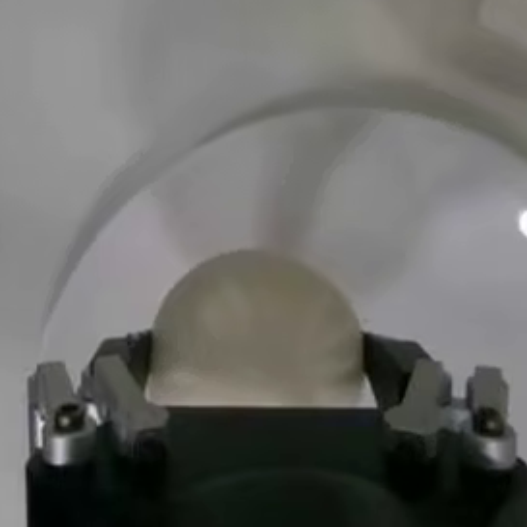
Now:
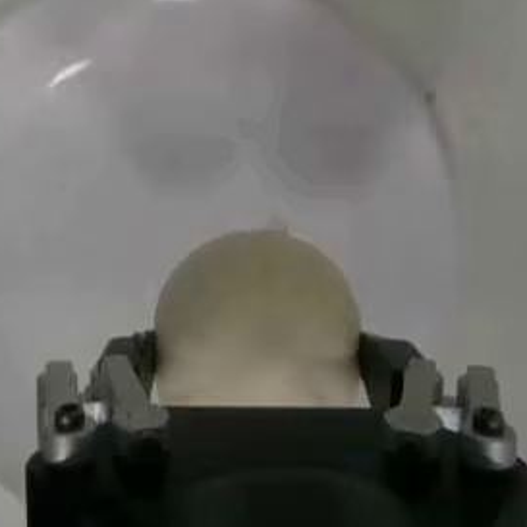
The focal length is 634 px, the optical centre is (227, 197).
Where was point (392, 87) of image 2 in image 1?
out of view
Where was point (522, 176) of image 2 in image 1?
out of view
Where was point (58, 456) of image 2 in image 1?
on the gripper
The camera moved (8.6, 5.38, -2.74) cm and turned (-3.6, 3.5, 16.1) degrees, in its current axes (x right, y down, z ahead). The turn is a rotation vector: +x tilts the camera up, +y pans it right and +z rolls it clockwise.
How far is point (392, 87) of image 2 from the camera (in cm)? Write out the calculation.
In image 1: out of view, so can't triangulate
Depth ≈ 36.4 cm
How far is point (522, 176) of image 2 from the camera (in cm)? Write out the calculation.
In image 1: out of view, so can't triangulate
Depth ≈ 38.4 cm
